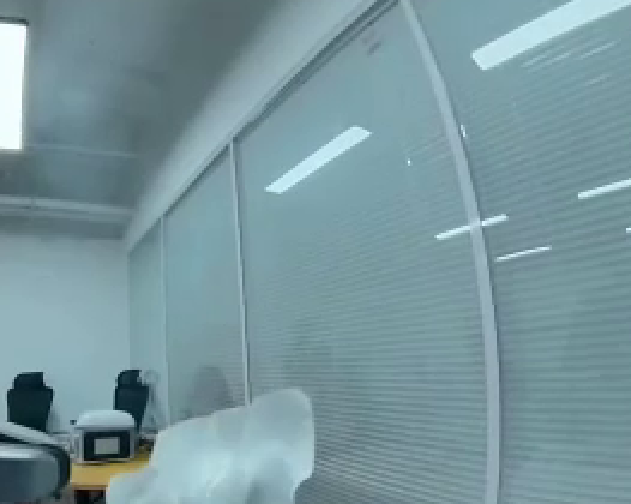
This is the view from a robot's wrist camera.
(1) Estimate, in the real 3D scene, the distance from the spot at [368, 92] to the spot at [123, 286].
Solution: roughly 3.03 metres
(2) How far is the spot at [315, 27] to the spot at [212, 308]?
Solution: That's roughly 1.42 metres.
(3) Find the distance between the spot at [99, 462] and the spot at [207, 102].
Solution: They're about 2.11 metres apart.
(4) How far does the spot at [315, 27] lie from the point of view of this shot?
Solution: The spot at [315, 27] sits about 1.47 metres away.
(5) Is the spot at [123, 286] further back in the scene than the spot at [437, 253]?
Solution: yep
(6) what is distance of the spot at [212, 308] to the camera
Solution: Estimated at 1.90 metres.
